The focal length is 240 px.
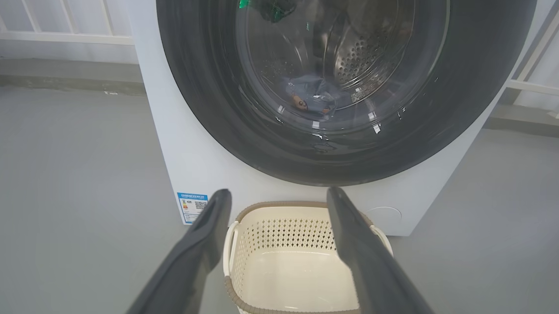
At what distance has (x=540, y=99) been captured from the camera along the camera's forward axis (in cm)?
117.7

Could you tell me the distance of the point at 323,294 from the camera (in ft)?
1.61

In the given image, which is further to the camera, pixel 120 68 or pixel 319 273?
pixel 120 68

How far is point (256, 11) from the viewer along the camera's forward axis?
324 millimetres

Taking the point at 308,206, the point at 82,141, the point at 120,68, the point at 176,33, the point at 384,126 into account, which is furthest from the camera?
the point at 120,68

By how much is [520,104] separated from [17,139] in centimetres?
225.2

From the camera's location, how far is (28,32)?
3.315 ft

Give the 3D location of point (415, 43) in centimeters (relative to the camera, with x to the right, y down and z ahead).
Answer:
(19.7, -16.4, 33.4)

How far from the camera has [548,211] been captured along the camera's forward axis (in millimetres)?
682

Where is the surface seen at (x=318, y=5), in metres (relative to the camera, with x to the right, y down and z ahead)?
(0.055, -0.213, 0.330)

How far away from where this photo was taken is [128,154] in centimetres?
78.6

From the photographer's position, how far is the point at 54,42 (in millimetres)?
1078

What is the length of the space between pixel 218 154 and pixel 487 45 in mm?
424

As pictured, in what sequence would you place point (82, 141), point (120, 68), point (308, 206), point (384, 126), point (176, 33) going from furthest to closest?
1. point (120, 68)
2. point (82, 141)
3. point (308, 206)
4. point (384, 126)
5. point (176, 33)

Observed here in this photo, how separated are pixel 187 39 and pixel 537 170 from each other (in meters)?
1.24

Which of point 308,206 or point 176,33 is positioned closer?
point 176,33

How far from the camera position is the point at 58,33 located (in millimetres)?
1025

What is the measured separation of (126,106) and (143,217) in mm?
639

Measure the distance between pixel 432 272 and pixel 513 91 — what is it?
4.201 feet

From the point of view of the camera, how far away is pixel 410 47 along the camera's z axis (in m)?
0.34

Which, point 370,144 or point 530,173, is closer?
point 370,144

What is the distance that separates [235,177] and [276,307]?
0.862 ft

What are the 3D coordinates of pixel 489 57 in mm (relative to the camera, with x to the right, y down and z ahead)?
(269, -127, 289)
